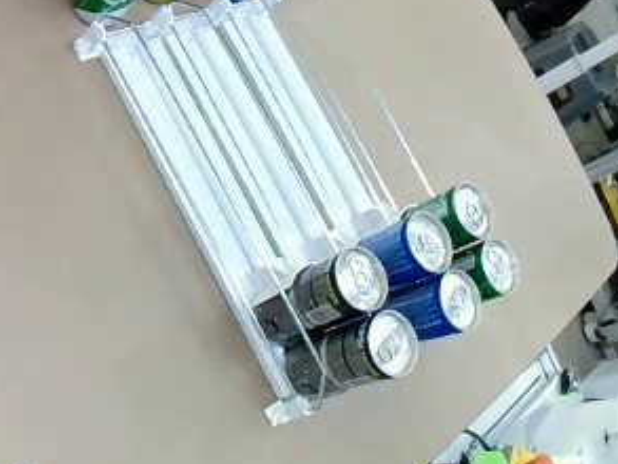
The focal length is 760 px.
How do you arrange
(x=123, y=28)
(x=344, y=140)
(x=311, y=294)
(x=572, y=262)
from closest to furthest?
(x=311, y=294) → (x=123, y=28) → (x=344, y=140) → (x=572, y=262)

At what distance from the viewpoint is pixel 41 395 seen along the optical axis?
53.0 cm

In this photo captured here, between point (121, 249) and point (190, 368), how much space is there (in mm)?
114

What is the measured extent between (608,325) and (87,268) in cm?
236.9

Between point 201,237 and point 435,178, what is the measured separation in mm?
344

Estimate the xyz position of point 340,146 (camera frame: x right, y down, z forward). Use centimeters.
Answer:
(3.4, -9.0, 80.1)

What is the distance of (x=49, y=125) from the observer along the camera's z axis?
23.93 inches

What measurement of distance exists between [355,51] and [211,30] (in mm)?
199

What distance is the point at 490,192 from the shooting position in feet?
3.109

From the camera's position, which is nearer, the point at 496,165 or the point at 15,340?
the point at 15,340

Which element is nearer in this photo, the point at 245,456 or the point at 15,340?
the point at 15,340

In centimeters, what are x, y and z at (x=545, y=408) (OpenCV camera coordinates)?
(36.2, 25.8, 109.4)

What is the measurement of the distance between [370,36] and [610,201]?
1.881 m

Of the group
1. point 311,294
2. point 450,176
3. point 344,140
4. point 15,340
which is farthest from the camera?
point 450,176

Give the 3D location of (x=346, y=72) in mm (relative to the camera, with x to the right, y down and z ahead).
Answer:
(45, -181, 855)

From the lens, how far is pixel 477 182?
3.085 feet

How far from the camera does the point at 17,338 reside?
0.533 metres

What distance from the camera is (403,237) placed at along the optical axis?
616mm

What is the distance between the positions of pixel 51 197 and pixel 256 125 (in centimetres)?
22.9

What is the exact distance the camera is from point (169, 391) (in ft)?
1.955

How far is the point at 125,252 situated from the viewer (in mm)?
614

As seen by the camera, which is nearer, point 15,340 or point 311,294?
point 15,340

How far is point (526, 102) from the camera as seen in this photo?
3.570ft
